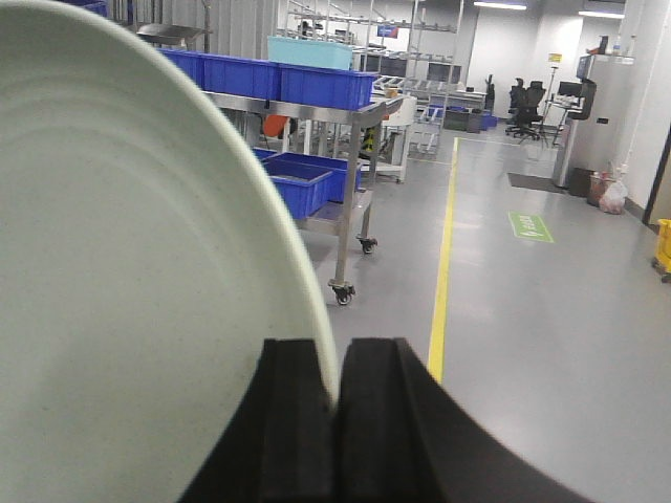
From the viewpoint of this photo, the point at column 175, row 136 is 13.8 centimetres away.
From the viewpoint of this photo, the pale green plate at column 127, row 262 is 15.0 centimetres away.
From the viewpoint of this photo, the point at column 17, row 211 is 16.4 centimetres away.
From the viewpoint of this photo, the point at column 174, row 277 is 14.5 centimetres away.
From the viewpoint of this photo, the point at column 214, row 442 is 14.0 centimetres away.
